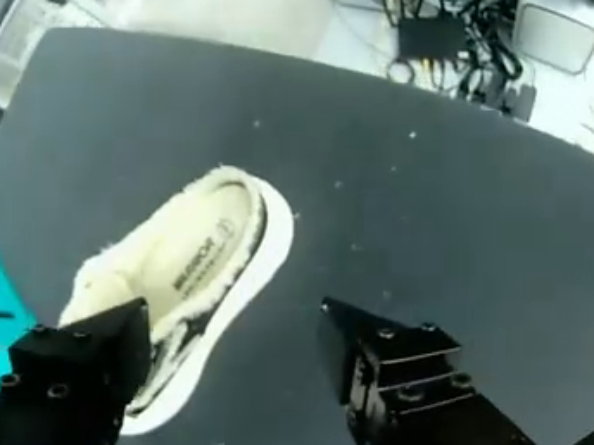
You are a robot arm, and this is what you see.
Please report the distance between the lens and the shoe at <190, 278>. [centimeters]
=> 25.6 centimeters
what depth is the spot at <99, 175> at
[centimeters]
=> 35.5 centimeters
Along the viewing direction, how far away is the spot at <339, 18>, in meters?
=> 1.010 meters
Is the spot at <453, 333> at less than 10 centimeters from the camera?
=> no
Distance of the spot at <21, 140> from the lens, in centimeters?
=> 45.1 centimeters
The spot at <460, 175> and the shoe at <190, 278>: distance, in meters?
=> 0.202 meters
